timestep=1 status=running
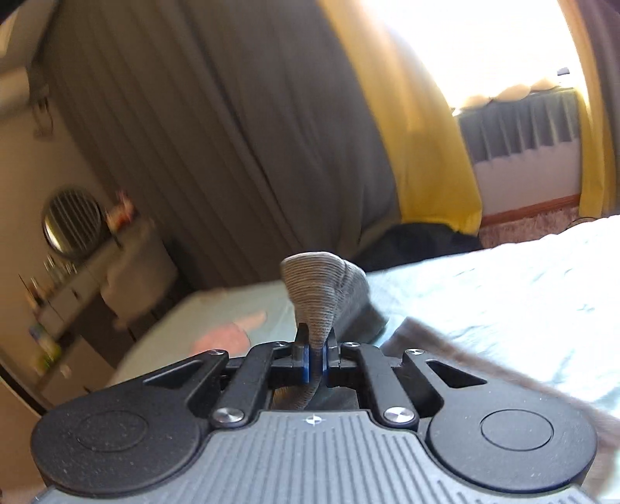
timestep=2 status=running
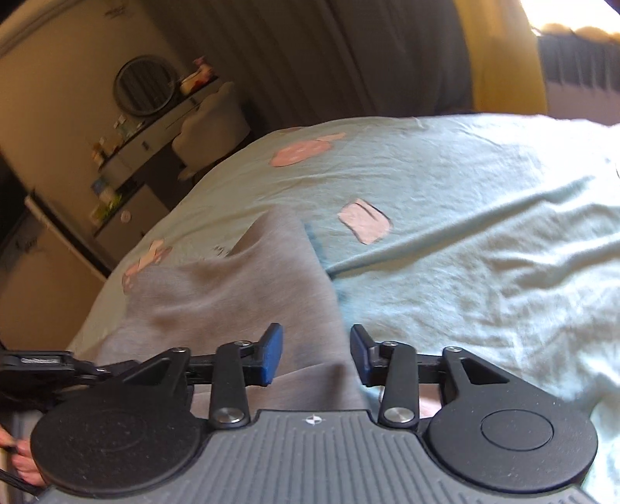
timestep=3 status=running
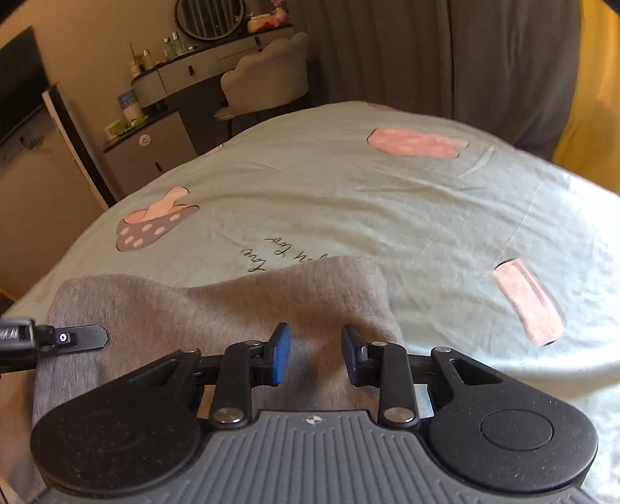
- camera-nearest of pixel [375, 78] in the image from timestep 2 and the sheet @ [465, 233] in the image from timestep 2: The sheet @ [465, 233] in the image from timestep 2.
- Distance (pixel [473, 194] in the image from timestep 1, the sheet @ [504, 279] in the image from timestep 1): 80 centimeters.
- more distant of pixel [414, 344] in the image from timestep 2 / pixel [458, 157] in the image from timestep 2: Pixel [458, 157] in the image from timestep 2.
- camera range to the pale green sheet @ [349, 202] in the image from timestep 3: 29 centimeters.
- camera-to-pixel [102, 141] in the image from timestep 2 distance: 133 centimeters.
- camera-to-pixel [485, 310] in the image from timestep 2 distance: 17 centimeters.
